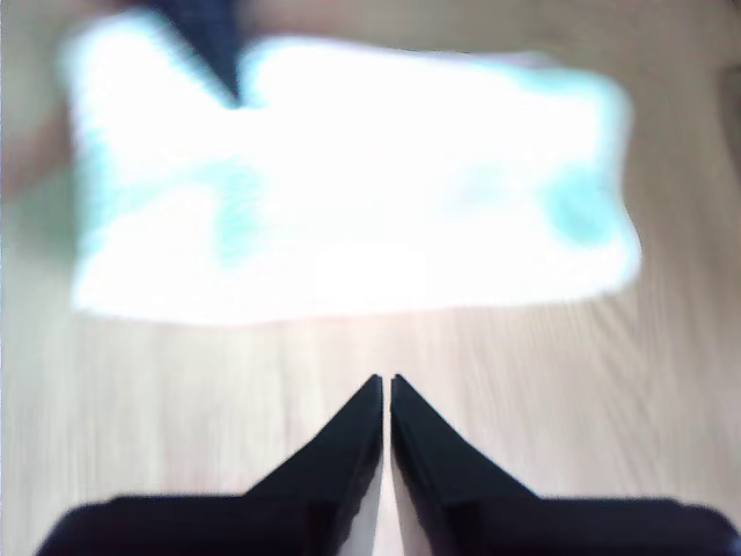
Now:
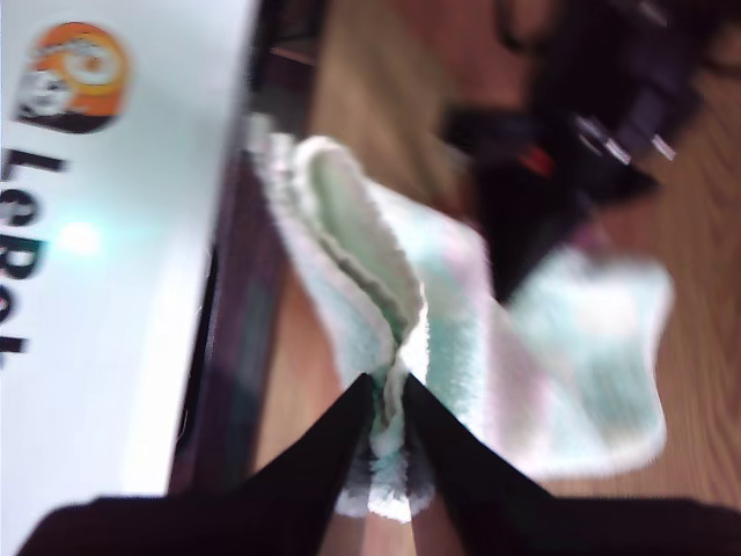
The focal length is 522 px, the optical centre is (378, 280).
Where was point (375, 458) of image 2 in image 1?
moved
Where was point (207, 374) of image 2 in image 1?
out of view
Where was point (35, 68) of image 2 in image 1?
out of view
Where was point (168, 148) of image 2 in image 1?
out of view
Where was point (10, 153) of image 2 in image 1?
out of view
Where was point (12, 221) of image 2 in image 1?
out of view
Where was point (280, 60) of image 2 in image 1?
out of view
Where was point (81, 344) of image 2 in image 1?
out of view
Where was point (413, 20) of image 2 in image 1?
out of view
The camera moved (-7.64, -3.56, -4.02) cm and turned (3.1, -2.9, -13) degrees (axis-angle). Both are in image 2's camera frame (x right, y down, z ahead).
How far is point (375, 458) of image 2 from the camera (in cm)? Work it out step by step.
Same point in image 1: it moved, so can't triangulate
Depth by eye ≈ 11.5 cm
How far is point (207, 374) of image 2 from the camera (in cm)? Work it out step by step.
Same point in image 1: out of view, so can't triangulate
Depth by eye ≈ 21.5 cm
